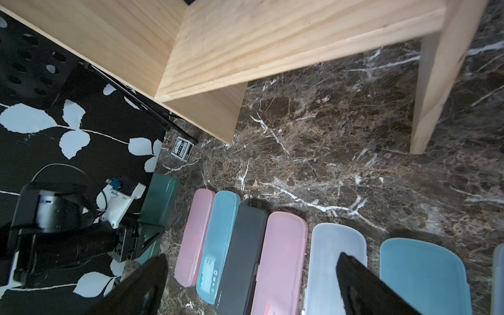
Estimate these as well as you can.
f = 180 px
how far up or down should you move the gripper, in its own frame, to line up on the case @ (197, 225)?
25.2 centimeters down

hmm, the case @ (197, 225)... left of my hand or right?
left

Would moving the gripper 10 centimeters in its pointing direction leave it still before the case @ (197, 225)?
yes

